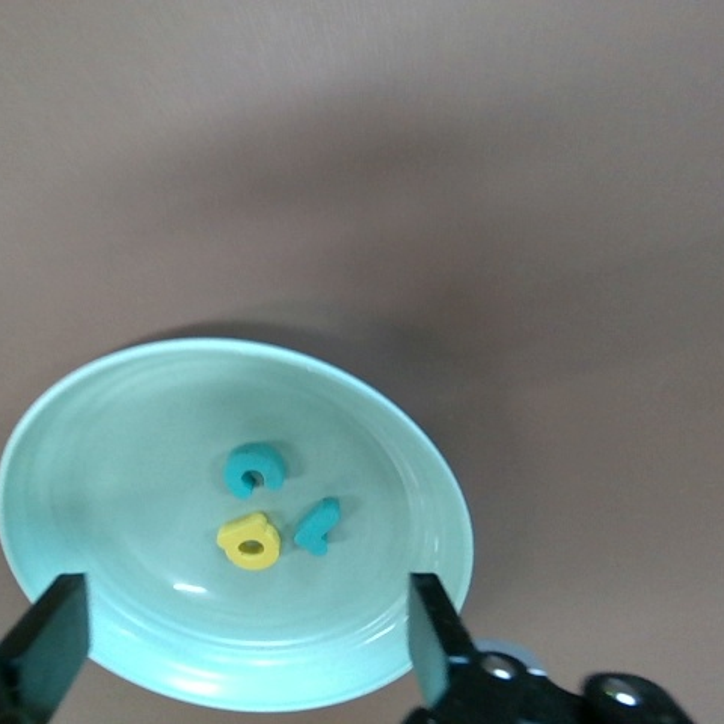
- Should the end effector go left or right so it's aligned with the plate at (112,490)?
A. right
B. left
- B
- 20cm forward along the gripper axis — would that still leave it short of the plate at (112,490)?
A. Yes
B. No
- B
